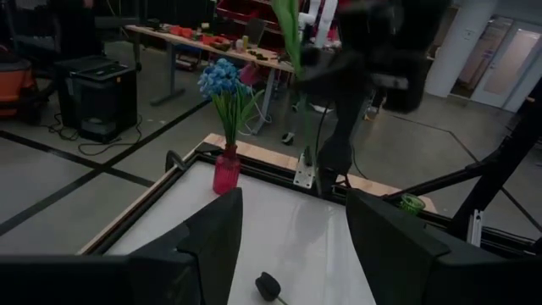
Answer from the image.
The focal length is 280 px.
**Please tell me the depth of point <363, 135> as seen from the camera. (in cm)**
357.6 cm.

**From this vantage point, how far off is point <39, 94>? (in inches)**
89.4 in.

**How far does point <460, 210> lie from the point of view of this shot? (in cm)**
70.1 cm.

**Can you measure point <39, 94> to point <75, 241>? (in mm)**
1587 mm.

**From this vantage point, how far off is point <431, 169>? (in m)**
3.055 m.

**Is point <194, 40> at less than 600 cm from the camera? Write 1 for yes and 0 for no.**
1

